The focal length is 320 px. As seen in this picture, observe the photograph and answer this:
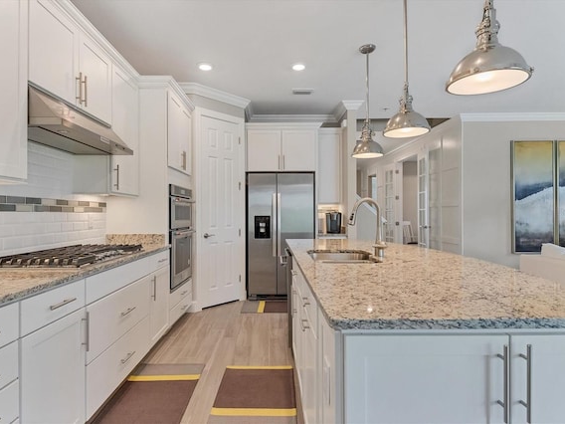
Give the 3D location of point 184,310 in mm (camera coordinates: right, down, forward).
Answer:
(-1078, 1076, 3457)

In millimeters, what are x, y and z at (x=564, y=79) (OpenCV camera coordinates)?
(3445, -1623, 3976)

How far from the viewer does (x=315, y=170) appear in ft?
15.0

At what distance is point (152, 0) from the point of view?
2295 millimetres

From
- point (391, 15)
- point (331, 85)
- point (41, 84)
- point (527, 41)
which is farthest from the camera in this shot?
point (331, 85)

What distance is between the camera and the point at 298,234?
4.46 m

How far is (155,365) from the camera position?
244 cm

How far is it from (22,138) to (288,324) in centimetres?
224

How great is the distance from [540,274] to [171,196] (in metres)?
3.64

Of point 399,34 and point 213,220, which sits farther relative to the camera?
point 213,220

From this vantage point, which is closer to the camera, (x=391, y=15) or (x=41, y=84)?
(x=41, y=84)

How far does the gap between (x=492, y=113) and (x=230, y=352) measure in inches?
214

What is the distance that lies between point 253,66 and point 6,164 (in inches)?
99.7

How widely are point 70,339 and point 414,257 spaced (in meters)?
1.99

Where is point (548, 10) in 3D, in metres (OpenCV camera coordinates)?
(2.07, -1.57, 2.53)

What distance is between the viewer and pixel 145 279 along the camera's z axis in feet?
7.93

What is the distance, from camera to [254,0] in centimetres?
233

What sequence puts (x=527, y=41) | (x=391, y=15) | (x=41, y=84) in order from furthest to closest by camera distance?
(x=527, y=41) → (x=391, y=15) → (x=41, y=84)

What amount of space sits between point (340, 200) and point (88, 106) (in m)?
3.53

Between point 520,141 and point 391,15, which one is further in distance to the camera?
point 520,141

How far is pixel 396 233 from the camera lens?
310 inches

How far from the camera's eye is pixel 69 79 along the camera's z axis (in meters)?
1.99

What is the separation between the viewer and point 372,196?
10793mm
